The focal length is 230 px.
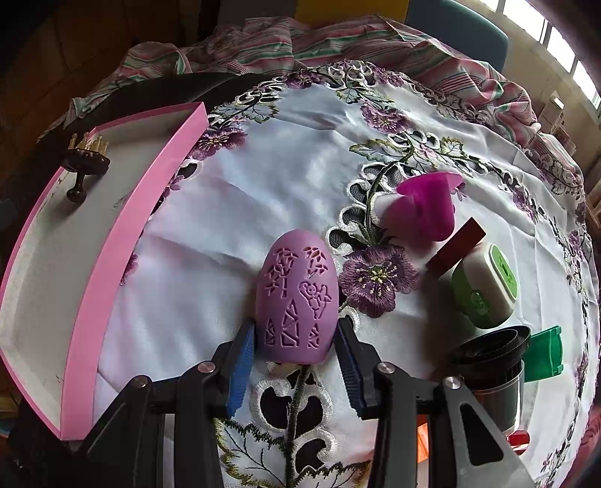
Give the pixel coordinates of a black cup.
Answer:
(492, 360)

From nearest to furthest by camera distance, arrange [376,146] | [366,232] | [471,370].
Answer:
[471,370] → [366,232] → [376,146]

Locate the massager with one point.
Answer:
[85,161]

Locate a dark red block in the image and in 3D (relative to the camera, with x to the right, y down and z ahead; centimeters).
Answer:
(456, 246), at (10.7, -1.1, 12.6)

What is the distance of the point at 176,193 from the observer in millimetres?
162

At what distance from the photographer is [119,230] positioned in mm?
113

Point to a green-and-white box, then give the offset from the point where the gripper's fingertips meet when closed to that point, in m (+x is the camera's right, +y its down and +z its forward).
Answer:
(485, 285), offset (0.108, -0.023, -0.030)

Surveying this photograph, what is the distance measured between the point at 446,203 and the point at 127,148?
0.33 meters

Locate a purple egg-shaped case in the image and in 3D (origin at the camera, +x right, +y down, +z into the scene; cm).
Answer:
(297, 300), at (0.1, 1.8, 10.7)

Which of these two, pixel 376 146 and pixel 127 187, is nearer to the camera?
pixel 127 187

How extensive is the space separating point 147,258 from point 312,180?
0.14m

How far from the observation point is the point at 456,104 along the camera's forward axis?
0.871 feet

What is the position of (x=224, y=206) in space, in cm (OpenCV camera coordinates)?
(-5.2, -4.1, 16.0)

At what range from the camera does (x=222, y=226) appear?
152 mm

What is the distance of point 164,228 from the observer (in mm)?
147

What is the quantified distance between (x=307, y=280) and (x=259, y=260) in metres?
0.04

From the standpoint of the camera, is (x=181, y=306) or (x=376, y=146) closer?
(x=181, y=306)

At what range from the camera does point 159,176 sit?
0.14 metres

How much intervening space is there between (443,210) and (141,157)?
278 mm

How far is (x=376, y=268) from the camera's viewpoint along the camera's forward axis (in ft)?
0.48

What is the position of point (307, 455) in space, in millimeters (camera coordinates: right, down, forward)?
(7, 105, 93)

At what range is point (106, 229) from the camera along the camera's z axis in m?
0.14
